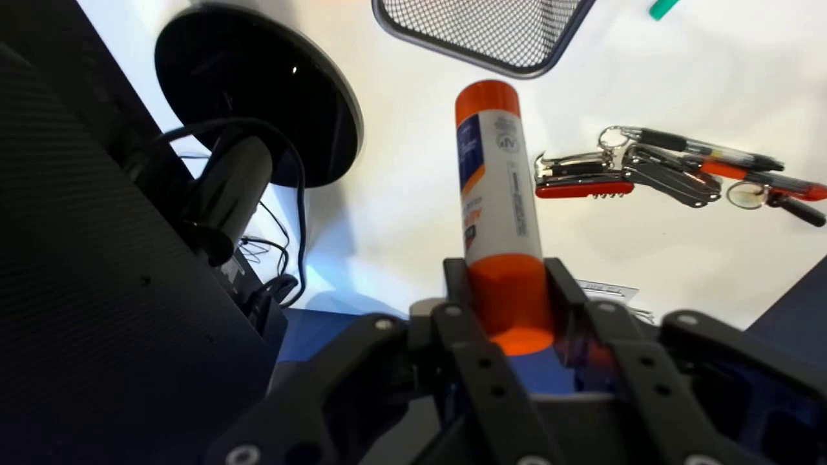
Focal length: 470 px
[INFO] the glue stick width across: 2.6 cm.
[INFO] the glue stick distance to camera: 16.8 cm.
